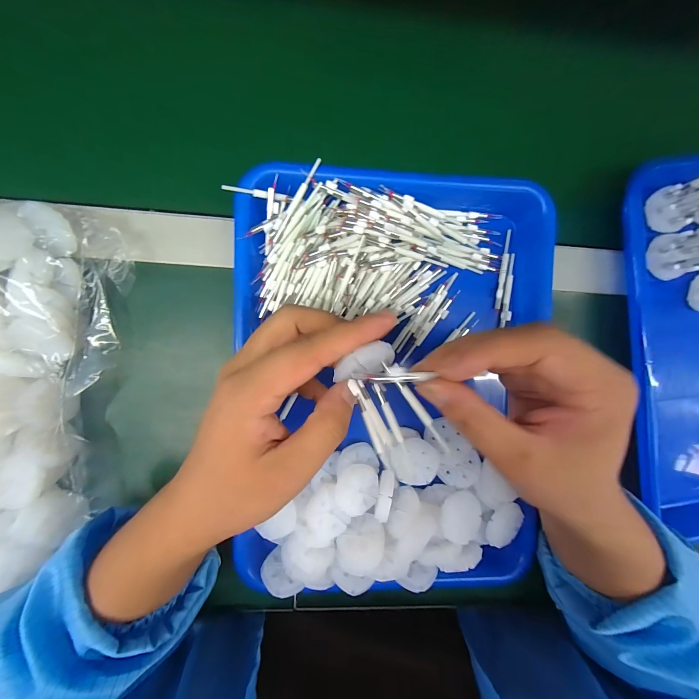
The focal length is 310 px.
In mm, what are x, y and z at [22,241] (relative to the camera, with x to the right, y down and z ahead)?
(-227, -75, 212)

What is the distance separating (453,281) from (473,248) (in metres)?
0.032

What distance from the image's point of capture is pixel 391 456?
0.254 m

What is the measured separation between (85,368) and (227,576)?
0.210 metres

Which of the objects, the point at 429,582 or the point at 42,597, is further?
the point at 429,582

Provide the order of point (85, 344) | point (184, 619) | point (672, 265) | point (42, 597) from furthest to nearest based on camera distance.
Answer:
1. point (672, 265)
2. point (85, 344)
3. point (184, 619)
4. point (42, 597)

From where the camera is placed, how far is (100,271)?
9.14 inches

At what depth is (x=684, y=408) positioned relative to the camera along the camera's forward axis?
0.950 ft

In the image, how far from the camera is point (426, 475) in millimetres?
250

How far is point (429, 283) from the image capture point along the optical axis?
25.8 centimetres

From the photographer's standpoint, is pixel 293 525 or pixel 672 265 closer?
pixel 293 525

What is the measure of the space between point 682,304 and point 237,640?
19.02 inches

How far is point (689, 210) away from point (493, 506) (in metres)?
0.295

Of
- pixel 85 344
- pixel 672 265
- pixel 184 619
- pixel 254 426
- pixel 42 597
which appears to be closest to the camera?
pixel 254 426

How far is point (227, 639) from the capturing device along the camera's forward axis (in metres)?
0.239

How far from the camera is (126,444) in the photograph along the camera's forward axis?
0.266 m

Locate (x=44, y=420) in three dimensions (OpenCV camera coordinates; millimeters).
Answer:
(-220, 51, 220)

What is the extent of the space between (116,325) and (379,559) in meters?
0.275

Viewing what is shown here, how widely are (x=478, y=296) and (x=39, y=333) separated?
0.337 m

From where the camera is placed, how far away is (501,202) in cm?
25.6

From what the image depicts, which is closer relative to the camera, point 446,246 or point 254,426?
point 254,426

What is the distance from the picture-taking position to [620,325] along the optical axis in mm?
291

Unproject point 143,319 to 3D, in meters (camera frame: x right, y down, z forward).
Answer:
(-0.173, -0.025, 0.256)
